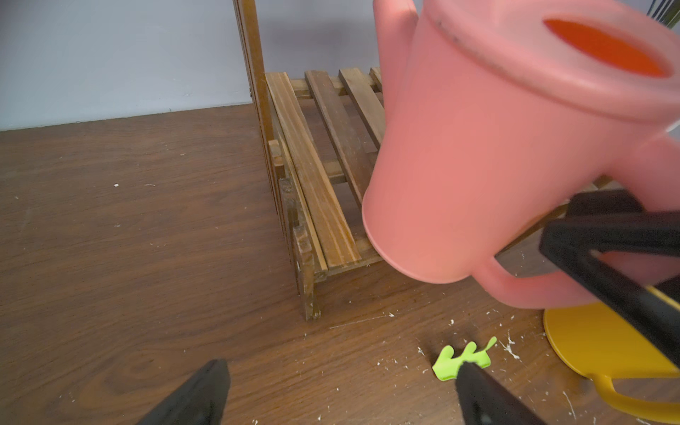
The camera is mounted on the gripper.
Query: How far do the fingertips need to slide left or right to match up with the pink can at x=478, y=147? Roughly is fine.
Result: Right by 5 cm
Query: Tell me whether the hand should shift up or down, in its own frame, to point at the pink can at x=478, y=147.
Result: Up
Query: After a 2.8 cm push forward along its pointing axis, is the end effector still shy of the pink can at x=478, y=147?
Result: No
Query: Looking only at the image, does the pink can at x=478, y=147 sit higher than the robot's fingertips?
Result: Yes
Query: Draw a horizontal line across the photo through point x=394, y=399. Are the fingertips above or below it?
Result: Above
